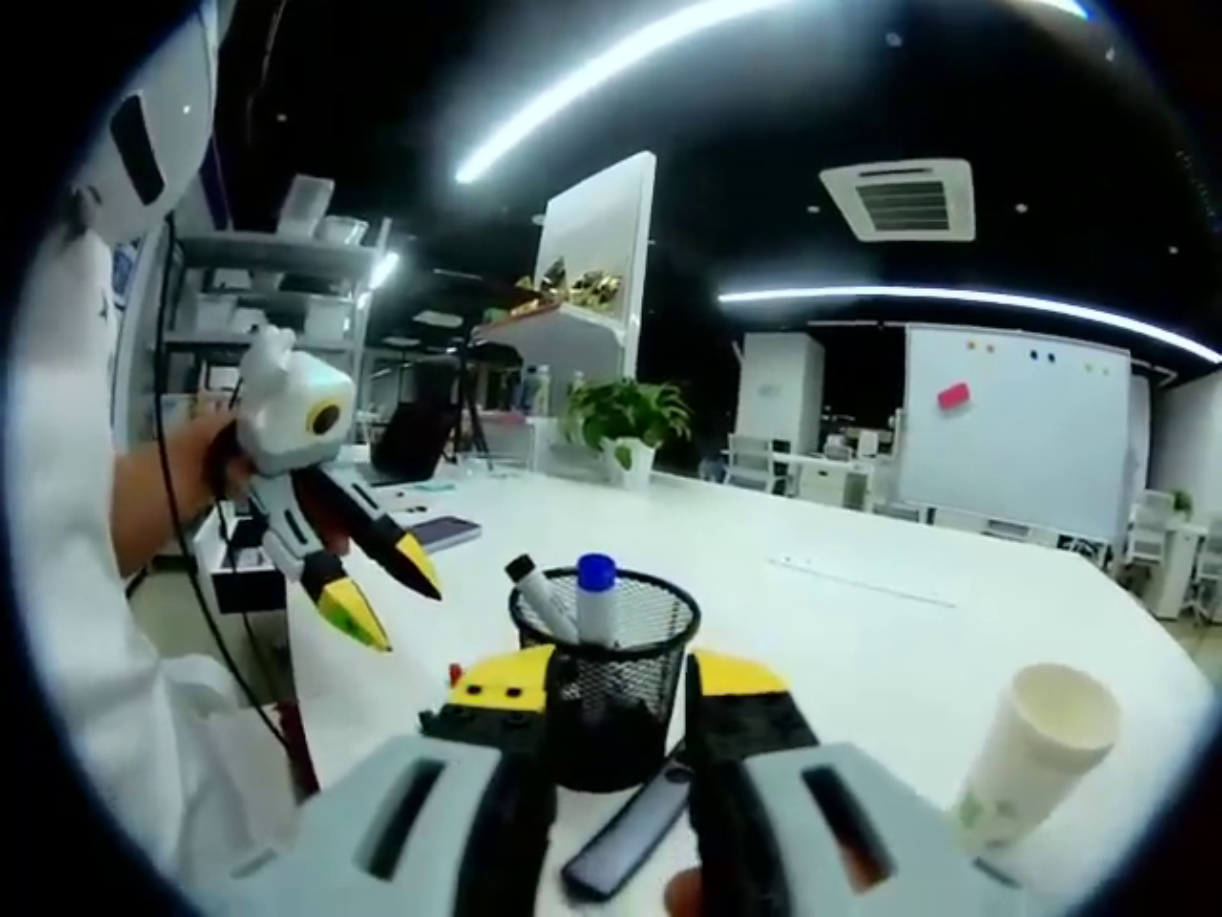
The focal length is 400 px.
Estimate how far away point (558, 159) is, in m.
2.264
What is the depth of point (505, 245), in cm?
371.0
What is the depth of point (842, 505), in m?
2.914
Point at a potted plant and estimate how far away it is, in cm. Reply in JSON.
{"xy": [621, 419], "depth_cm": 106.4}
